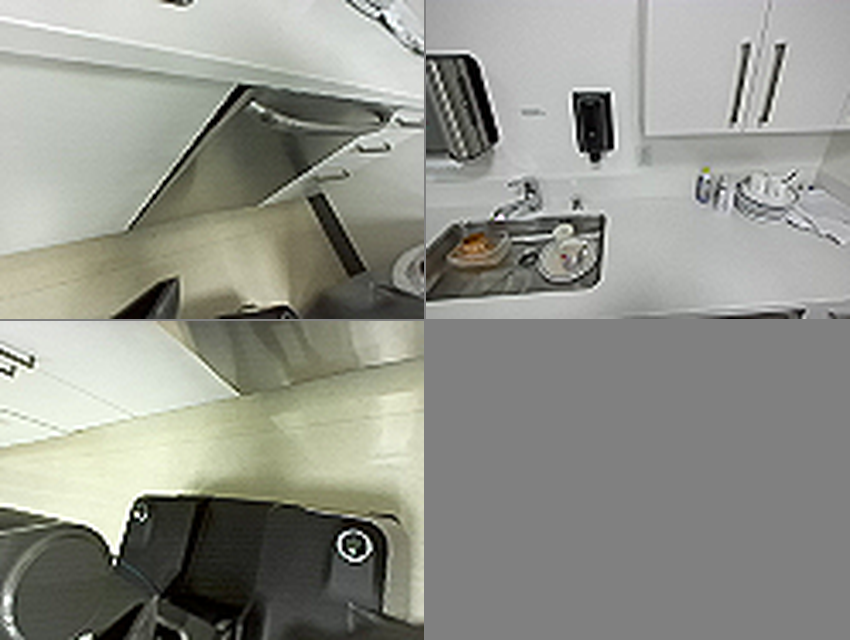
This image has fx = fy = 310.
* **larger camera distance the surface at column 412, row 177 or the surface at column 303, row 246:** surface at column 303, row 246
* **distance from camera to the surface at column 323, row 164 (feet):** 4
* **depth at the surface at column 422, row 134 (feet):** 4
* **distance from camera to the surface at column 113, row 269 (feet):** 3
